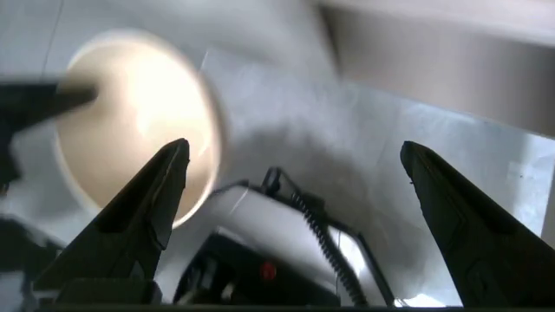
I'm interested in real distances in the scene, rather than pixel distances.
The vector from the point at (375,134) to the point at (232,143) has a length of 15.0 inches.
Taking depth into account, the point at (484,183) and the point at (188,252) are 24.5 inches apart.
The camera's distance to the point at (484,183) comes out to 23.4 inches.
Ranking the point at (232,143) and the point at (537,221) by depth, the farther comes out as the point at (232,143).
The distance from the point at (198,237) to the point at (537,221) is 26.1 inches.
